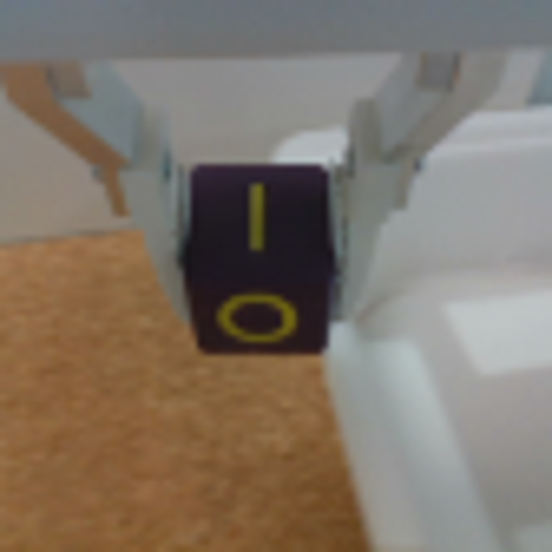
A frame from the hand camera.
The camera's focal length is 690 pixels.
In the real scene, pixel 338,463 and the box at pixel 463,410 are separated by 72 mm, point to point.
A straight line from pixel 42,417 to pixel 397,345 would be 188 mm long.
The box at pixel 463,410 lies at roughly 353 mm from the camera.
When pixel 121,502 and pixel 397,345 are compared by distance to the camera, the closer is pixel 121,502.
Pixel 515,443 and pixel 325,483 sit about 97 mm from each other.
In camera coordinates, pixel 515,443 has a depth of 340 mm.
